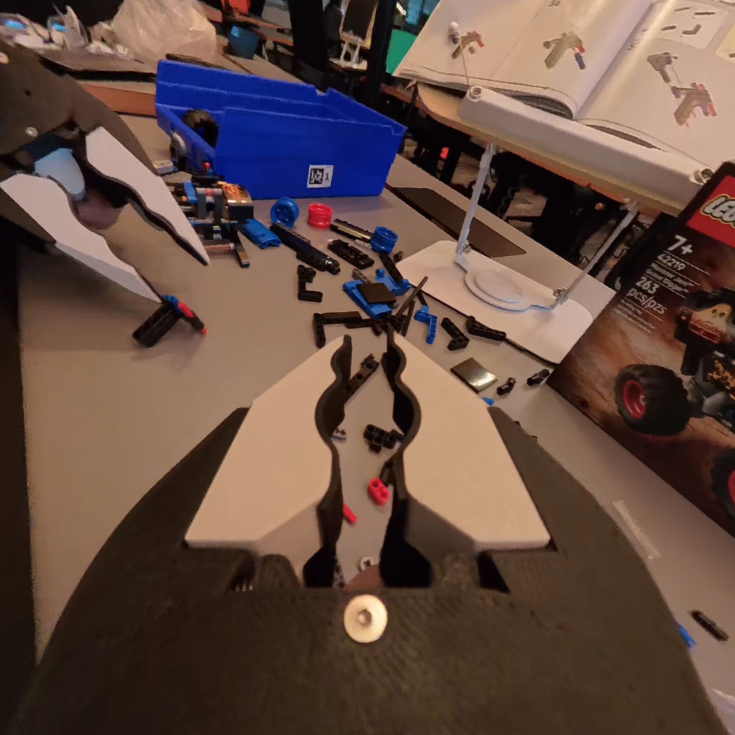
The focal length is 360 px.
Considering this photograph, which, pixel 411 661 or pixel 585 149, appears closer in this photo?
pixel 411 661

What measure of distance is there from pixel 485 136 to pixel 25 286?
0.40m

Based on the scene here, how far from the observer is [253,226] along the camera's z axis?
40.6 cm

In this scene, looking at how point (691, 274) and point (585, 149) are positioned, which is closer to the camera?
point (691, 274)

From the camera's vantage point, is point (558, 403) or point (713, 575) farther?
point (558, 403)

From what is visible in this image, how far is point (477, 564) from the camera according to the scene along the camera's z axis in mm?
62

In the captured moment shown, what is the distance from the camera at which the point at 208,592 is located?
0.182 ft

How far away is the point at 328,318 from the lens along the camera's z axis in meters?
0.32

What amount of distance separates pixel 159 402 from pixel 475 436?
21.4 centimetres

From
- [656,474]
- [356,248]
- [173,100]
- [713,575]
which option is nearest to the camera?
[713,575]

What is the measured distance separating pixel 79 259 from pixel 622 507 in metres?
0.40

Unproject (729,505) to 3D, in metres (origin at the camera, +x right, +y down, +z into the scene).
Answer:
(0.255, 0.097, 0.248)

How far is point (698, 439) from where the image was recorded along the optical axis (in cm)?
25.1

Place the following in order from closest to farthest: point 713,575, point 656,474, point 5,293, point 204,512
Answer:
point 204,512
point 713,575
point 5,293
point 656,474

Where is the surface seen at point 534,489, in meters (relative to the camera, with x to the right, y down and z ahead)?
(0.034, 0.025, 0.072)

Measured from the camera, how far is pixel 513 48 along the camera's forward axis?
31.7 cm

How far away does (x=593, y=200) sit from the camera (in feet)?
5.91

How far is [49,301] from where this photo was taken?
10.60 inches

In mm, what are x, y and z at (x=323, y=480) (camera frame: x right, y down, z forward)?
(-9, 24, 74)

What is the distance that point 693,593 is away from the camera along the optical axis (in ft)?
0.71

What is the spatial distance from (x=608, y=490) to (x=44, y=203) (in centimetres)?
42.5

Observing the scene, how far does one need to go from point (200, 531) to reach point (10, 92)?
305 millimetres

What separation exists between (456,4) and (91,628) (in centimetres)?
50.0
